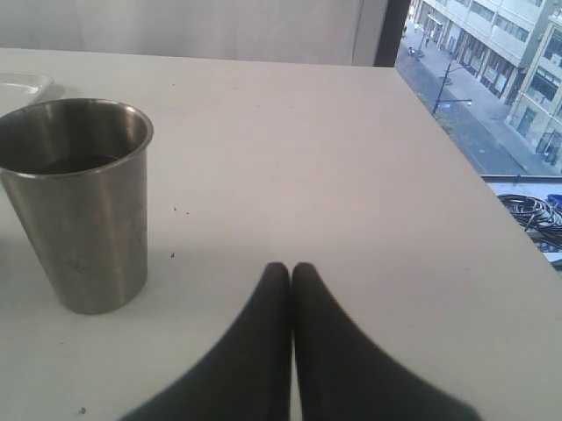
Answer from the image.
the steel tumbler seen at (x=77, y=202) lateral offset (inches; use signs: + is right): -4.3
TCP to the steel tumbler seen at (x=77, y=202) along tool axis (inches): 4.7
